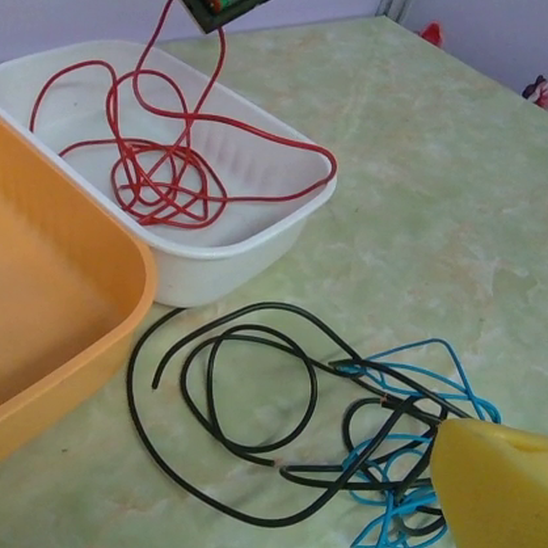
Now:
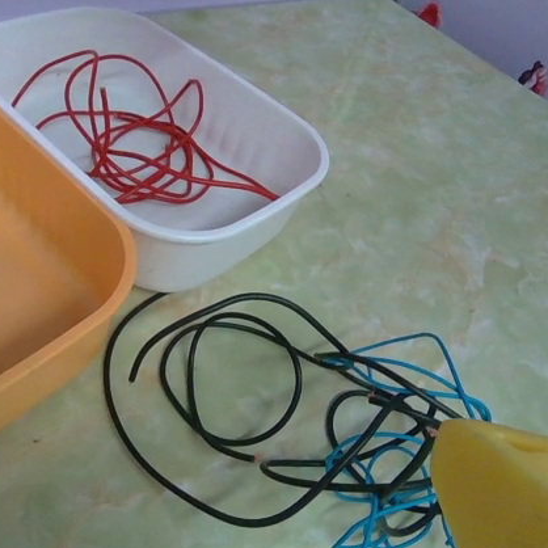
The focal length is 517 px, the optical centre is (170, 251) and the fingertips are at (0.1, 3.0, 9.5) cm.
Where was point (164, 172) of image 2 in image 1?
[180, 193]
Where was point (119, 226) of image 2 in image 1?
[140, 245]
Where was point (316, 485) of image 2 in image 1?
[333, 485]
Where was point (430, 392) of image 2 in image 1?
[441, 395]
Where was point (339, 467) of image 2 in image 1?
[354, 467]
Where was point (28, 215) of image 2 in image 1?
[51, 238]
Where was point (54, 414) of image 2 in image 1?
[81, 425]
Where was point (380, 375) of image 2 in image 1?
[393, 380]
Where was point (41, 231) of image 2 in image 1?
[64, 253]
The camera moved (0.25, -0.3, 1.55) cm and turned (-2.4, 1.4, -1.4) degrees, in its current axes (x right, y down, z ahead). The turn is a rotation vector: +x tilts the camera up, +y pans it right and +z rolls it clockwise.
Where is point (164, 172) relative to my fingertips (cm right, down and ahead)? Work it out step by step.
Match in image 1: (180, 193)
Lens distortion: small
Corrected for the turn = (180, 193) rotated by (2.4, -1.4, 1.4) degrees = (169, 171)
Parallax in x = 169 - 164 = 5 px, too small to triangulate
Depth by eye ≈ 34.5 cm
Right of the camera = (x - centre x) * depth / focal length = (164 - 170) * 34.5 / 517 = -0.4 cm
Down from the camera = (y - centre y) * depth / focal length = (172 - 251) * 34.5 / 517 = -5.3 cm
From the fingertips = (right, down, depth) - fingertips = (-0.4, -5.3, 34.5) - (0.1, 3.0, 9.5) = (-0.5, -8.3, 25.0) cm
Between the fingers? no
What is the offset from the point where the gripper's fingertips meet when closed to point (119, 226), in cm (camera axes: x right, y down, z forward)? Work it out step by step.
Match in image 1: (140, 245)
Lens distortion: small
Corrected for the turn = (140, 245) rotated by (2.4, -1.4, 1.4) degrees = (128, 222)
Parallax in x = 128 - 119 = 9 px, too small to triangulate
Depth by eye ≈ 25.5 cm
Right of the camera = (x - centre x) * depth / focal length = (119 - 170) * 25.5 / 517 = -2.5 cm
Down from the camera = (y - centre y) * depth / focal length = (226 - 251) * 25.5 / 517 = -1.2 cm
From the fingertips = (right, down, depth) - fingertips = (-2.5, -1.2, 25.5) - (0.1, 3.0, 9.5) = (-2.6, -4.2, 16.0) cm
Between the fingers? no
